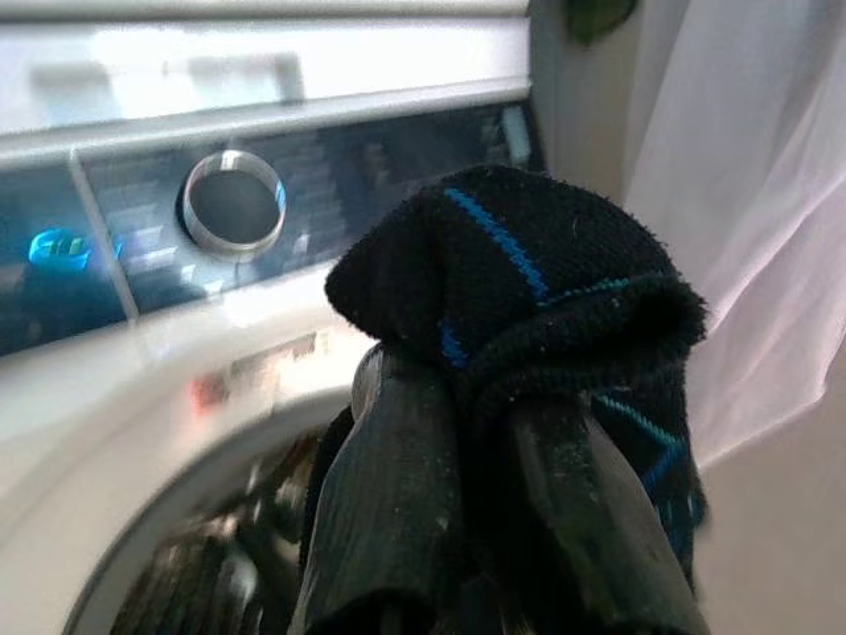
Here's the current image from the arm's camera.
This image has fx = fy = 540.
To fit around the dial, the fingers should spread 0.05 meters.
